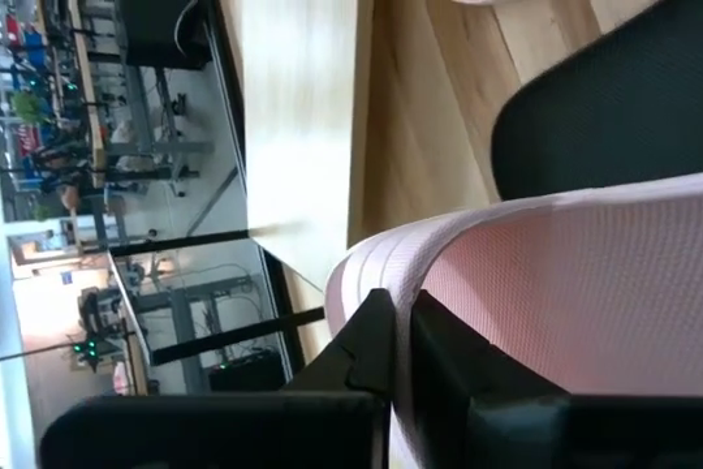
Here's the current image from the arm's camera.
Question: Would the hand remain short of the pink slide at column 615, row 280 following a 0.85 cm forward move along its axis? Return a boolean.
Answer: true

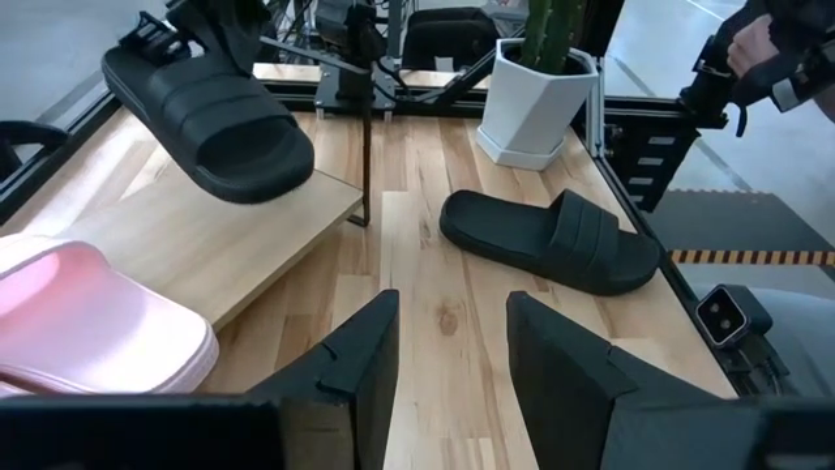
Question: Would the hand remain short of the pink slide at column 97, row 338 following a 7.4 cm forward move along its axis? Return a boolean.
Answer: true

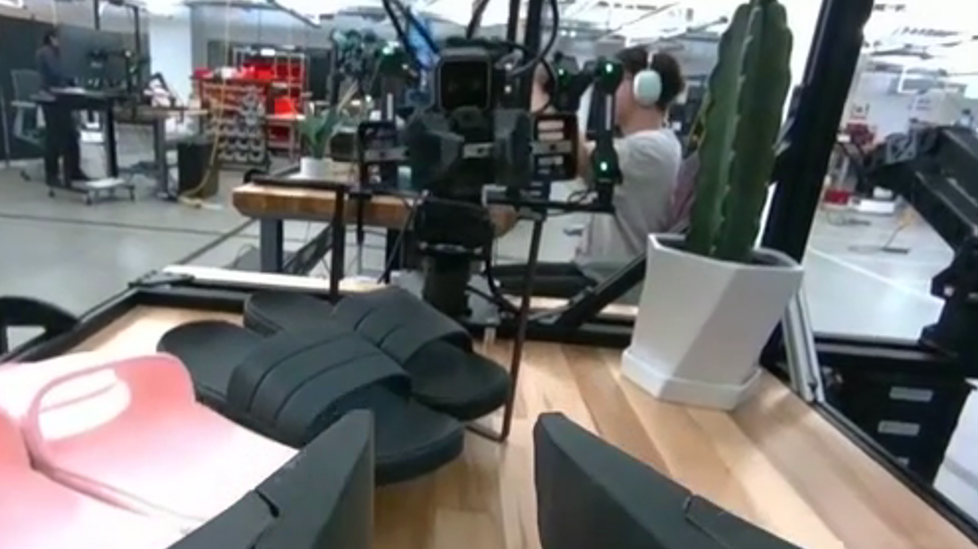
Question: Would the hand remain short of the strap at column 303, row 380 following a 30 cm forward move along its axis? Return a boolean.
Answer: false

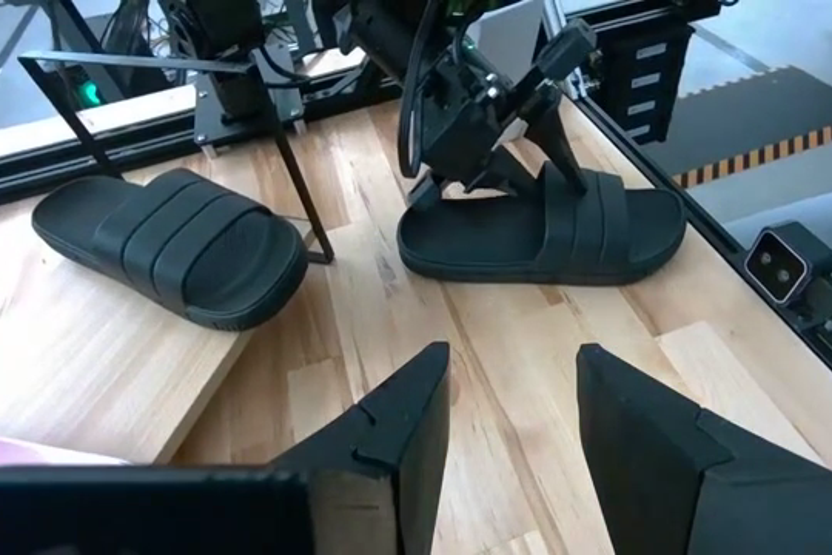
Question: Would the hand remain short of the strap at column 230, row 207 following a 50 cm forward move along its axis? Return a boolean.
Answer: false

